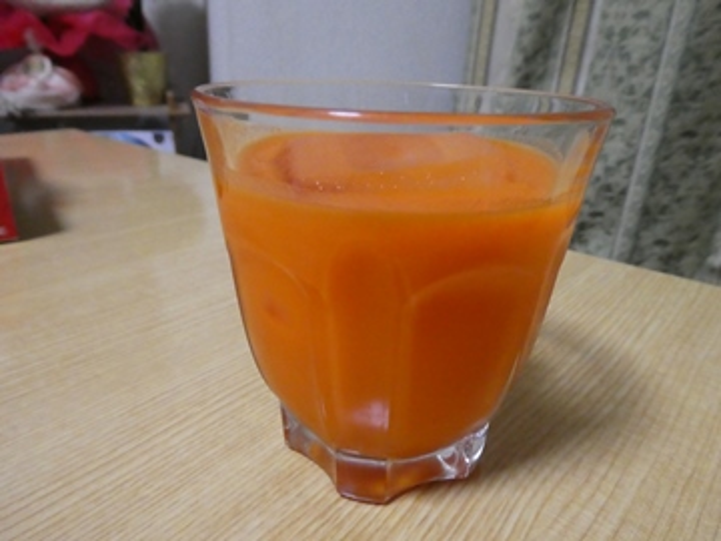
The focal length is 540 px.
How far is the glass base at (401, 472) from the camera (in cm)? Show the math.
Endpoints: (283, 434), (483, 451)
Physical size ≈ 5.4 cm
Size in pixels = √((483 − 283)² + (451 − 434)²) = 201 px
Depth = focal length × physical size ÷ size in pixels = 540 × 5.4 ÷ 201 = 14.5 cm
